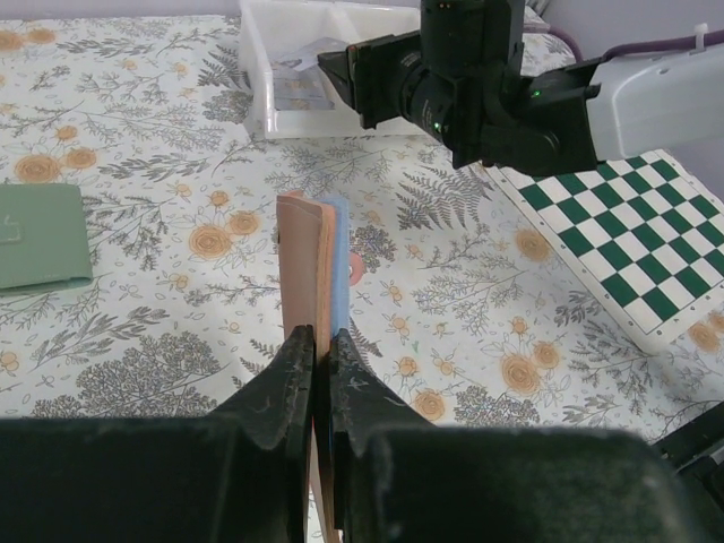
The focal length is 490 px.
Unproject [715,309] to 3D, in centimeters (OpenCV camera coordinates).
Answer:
(42.6, 4.6, 61.4)

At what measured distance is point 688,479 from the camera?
0.471 meters

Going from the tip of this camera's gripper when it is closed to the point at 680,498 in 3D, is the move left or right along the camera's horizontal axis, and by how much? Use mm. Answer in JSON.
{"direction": "right", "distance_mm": 34}

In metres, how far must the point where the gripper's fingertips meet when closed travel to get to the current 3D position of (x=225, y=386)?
0.272

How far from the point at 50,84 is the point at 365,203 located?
1.217ft

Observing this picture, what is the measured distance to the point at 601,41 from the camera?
34.41 inches

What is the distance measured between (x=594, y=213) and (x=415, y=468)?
68.8 cm

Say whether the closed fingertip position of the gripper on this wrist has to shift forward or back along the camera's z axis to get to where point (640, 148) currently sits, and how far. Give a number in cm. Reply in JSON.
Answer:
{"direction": "forward", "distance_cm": 18.2}

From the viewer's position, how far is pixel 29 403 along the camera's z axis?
341 millimetres

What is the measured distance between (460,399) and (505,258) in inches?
7.34

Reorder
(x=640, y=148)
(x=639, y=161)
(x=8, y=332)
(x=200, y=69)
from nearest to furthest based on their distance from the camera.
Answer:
1. (x=640, y=148)
2. (x=8, y=332)
3. (x=200, y=69)
4. (x=639, y=161)

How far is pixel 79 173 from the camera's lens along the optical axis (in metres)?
0.459

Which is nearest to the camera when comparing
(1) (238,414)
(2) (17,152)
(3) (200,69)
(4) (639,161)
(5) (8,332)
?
(1) (238,414)

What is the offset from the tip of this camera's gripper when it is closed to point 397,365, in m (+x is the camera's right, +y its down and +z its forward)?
(0.044, 0.066, 0.298)

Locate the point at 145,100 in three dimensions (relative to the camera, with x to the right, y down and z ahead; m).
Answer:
(-0.247, -0.195, 0.536)

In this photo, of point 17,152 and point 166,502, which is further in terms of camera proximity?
point 17,152

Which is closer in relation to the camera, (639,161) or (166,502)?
(166,502)

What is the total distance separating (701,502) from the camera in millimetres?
458

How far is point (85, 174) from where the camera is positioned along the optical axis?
0.461 meters

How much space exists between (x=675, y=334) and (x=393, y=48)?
444mm

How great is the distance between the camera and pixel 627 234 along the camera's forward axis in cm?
64.3

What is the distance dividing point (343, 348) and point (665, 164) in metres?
0.806

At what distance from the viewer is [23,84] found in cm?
49.9

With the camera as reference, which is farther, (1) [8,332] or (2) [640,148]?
(1) [8,332]

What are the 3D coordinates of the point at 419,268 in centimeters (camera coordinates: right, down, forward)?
(5.9, -0.3, 51.6)

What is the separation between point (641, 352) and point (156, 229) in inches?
20.53

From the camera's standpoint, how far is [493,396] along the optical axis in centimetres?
45.9
